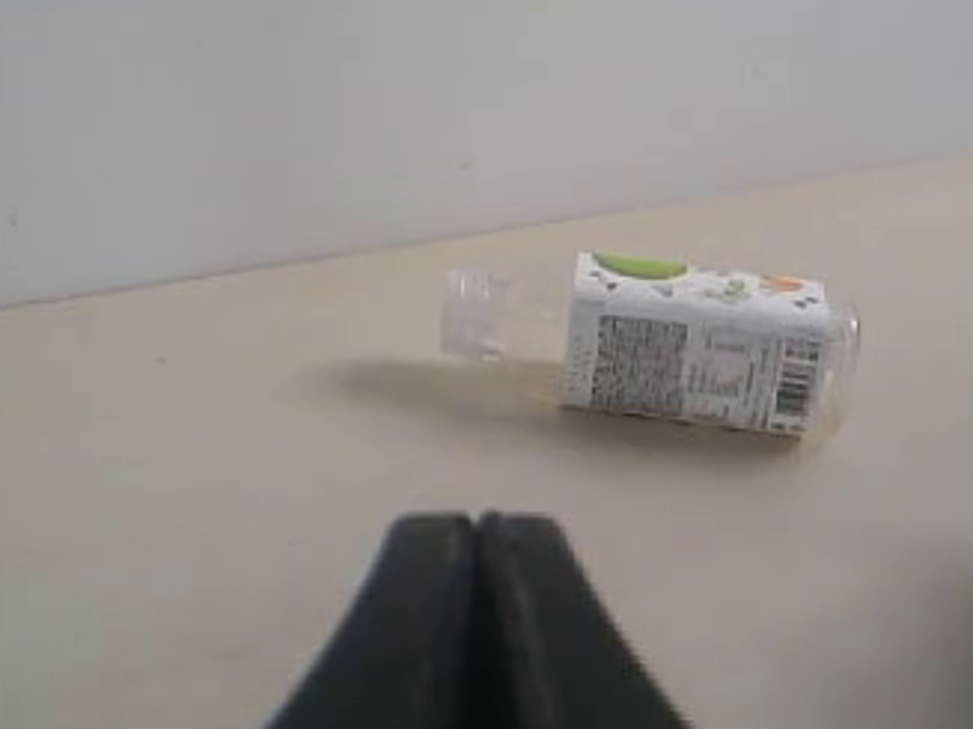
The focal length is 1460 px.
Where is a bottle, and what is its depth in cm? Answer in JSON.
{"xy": [688, 346], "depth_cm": 62.4}
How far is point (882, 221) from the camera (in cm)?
90.5
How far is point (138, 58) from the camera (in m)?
0.69
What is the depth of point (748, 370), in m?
0.62
